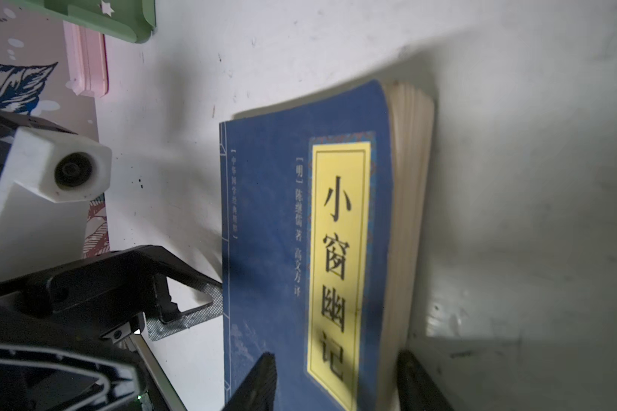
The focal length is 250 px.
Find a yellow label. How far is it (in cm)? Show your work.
Position in the image: (342, 161)
Edges: (334, 398), (341, 143)
Size in pixels = sqrt((341 - 334)**2 + (398 - 143)**2) = 255 px
Physical size ~ 9.1 cm
Distance = focal length * physical size / size in pixels = 250 * 9.1 / 255 = 8.9 cm
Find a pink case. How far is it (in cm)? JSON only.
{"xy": [84, 41], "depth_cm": 33.0}
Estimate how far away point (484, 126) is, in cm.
7.0
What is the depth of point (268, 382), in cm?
8.3
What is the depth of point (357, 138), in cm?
8.1
